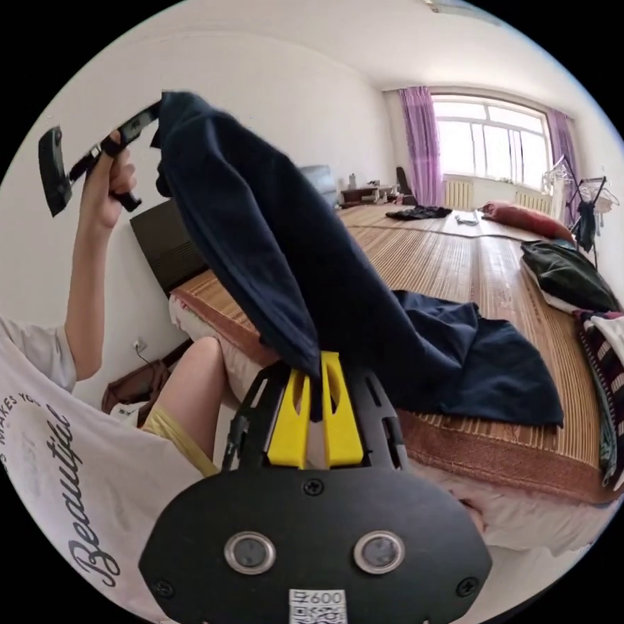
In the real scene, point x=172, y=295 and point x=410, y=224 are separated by 201.0 centimetres, point to point.
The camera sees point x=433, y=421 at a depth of 30.9 centimetres.
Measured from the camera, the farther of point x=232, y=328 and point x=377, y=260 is point x=377, y=260.
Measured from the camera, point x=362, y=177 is 323.7 centimetres away.
